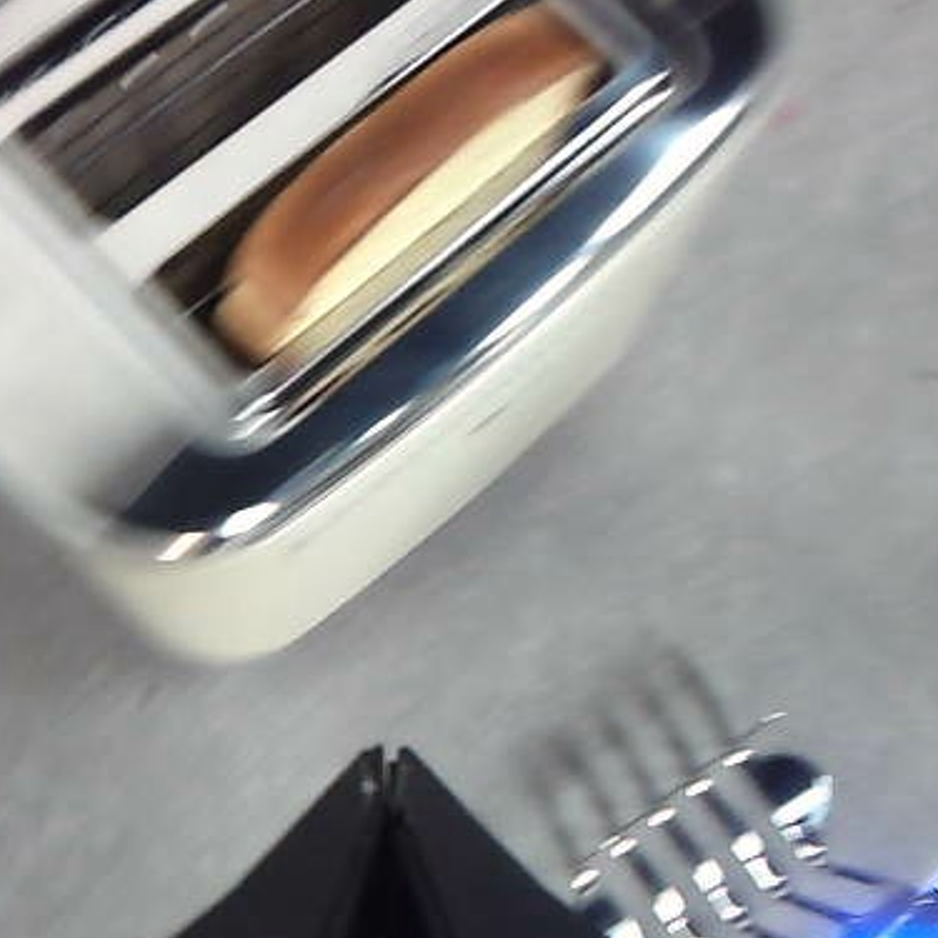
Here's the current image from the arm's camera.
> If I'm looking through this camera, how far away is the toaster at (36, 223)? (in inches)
11.0 inches
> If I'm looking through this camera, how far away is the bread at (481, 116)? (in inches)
10.0 inches
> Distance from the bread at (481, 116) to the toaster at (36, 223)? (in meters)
0.111 meters
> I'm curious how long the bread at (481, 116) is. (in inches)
4.3 inches
